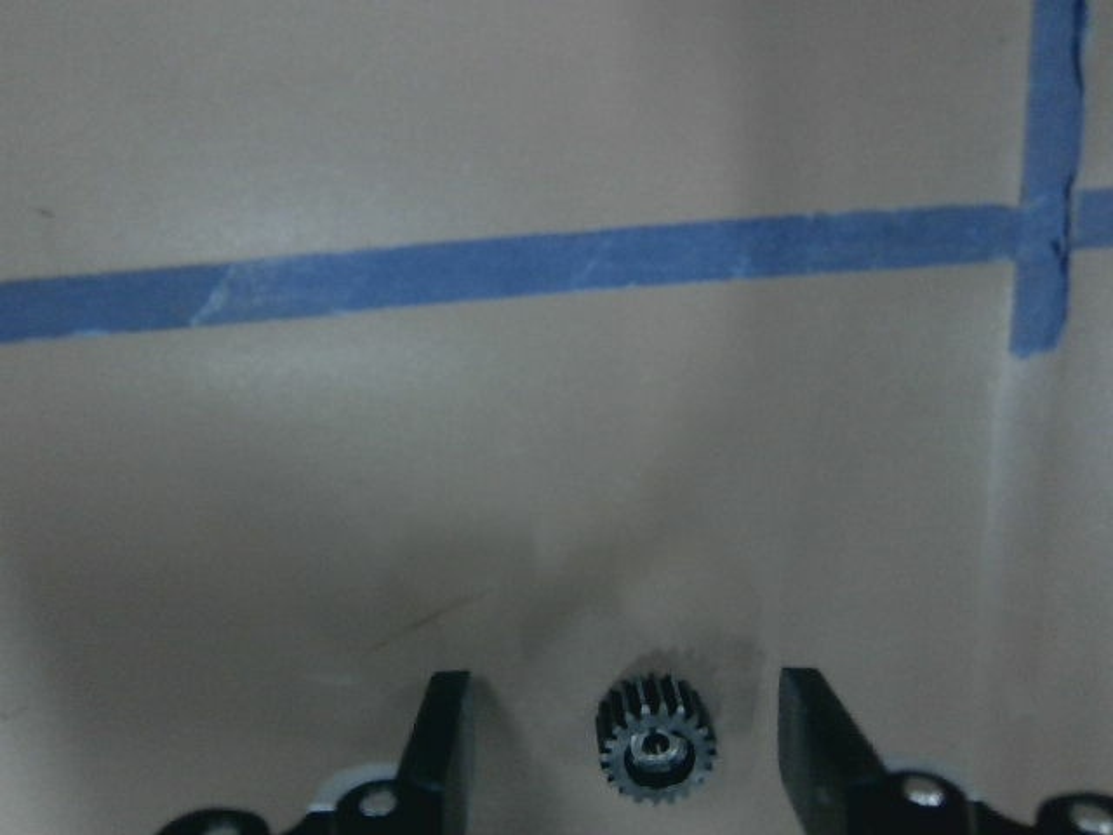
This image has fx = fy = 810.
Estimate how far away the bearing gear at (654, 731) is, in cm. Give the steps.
Real size ≈ 2.3 cm
Opposite edges: (647, 675), (664, 799)
Size in pixels = sqrt((664 - 647)^2 + (799 - 675)^2) = 125 px
Depth = focal length * real size / size in pixels = 810 * 2.3 / 125 = 14.9 cm
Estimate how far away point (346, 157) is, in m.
0.128
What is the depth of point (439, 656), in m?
0.152
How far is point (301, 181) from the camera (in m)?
0.129
